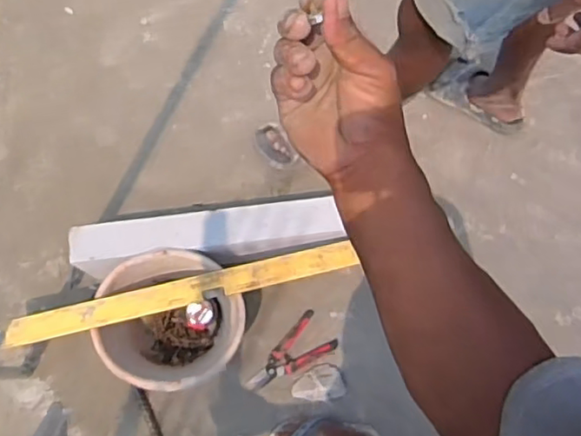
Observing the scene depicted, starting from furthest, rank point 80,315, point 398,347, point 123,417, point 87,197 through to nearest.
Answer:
point 87,197 > point 123,417 > point 80,315 > point 398,347

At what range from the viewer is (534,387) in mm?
366

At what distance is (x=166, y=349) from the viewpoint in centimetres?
134.4

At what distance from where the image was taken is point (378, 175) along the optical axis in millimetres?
399

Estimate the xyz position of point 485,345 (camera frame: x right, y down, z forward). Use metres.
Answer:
(0.123, 0.081, 0.393)

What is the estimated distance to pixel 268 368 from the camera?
4.420 feet

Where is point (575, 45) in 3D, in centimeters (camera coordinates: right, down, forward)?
(33.9, -20.5, 74.3)

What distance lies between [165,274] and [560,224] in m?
0.915

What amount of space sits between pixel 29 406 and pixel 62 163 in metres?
0.575

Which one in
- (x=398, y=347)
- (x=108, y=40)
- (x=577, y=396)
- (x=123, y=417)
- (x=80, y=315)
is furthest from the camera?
(x=108, y=40)

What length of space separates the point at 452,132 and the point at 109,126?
852 millimetres

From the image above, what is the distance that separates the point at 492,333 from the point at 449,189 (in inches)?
45.81

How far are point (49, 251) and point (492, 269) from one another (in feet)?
3.437

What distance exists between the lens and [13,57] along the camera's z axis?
5.158ft

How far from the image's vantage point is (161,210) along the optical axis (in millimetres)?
1401

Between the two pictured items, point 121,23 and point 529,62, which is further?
point 121,23

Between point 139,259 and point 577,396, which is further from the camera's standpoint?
point 139,259

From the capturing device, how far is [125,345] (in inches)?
51.77

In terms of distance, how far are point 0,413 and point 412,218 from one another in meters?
1.311

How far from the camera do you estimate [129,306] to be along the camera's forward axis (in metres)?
1.161

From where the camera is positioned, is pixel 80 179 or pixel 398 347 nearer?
pixel 398 347

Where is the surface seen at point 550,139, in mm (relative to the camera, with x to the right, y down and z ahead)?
(629, -191, 1510)

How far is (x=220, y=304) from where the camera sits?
1.343m
